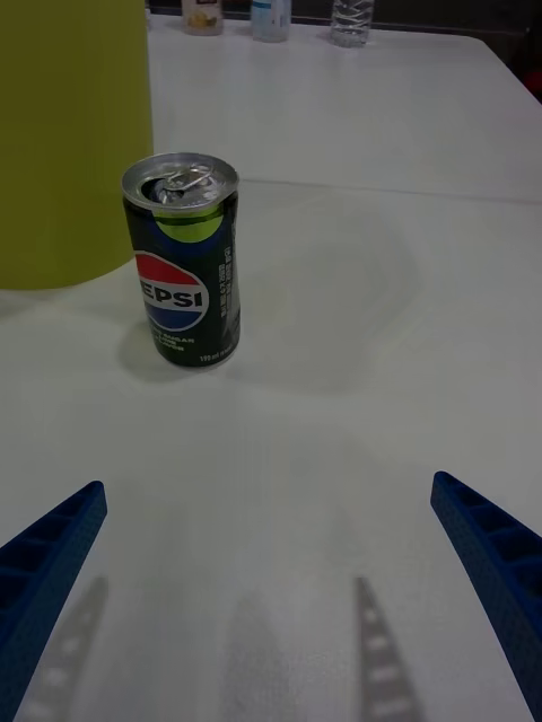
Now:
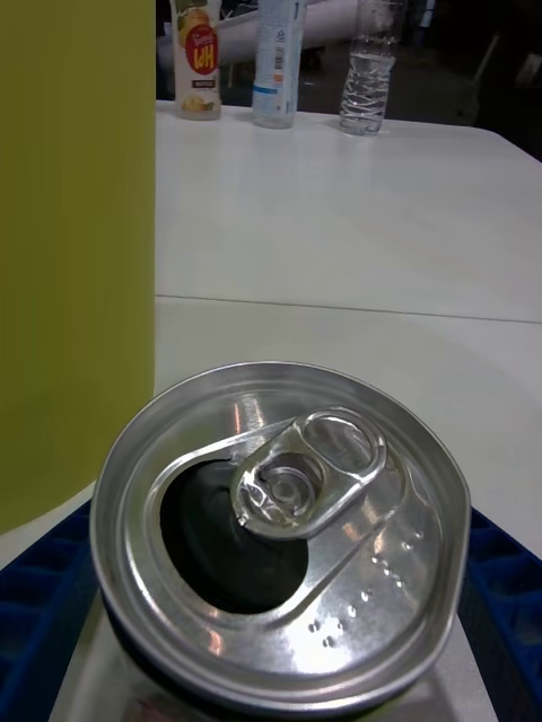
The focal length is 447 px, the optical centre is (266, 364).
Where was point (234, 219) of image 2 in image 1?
[224, 121]
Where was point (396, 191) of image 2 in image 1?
[363, 97]
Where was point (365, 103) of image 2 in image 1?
[353, 14]
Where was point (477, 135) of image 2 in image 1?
[460, 43]
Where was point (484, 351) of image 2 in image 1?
[386, 207]
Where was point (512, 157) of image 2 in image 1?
[484, 64]
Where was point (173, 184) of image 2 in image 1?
[178, 94]
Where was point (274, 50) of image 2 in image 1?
out of view
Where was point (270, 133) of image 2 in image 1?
[266, 47]
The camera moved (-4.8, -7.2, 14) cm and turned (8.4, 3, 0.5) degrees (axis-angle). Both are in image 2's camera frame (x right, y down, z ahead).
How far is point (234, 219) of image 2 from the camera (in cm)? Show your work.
In image 1: (224, 121)
Lens distortion: small
With the camera's turn undone = (224, 121) rotated by (-8.4, -3, -0.5) degrees = (202, 199)
Shift in x = 202 - 234 = -32 px
Pixels from centre = 202 - 266 = -64 px
Depth = (focal length × move right - pixels from centre × move ahead) / shift = (447 × (-4.8) - (-64) × 14) / (-32) = (-2145.6 - (-896)) / (-32) = -1249.6 / (-32) = 39.0 cm
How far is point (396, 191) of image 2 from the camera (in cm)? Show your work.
In image 1: (363, 97)
Lens distortion: small
With the camera's turn undone = (363, 97) rotated by (-8.4, -3, -0.5) degrees = (331, 181)
Shift in x = 331 - 396 = -65 px
Pixels from centre = 331 - 266 = 65 px
Depth = (focal length × move right - pixels from centre × move ahead) / shift = (447 × (-4.8) - 65 × 14) / (-65) = (-2145.6 - 910) / (-65) = -3055.6 / (-65) = 47.0 cm
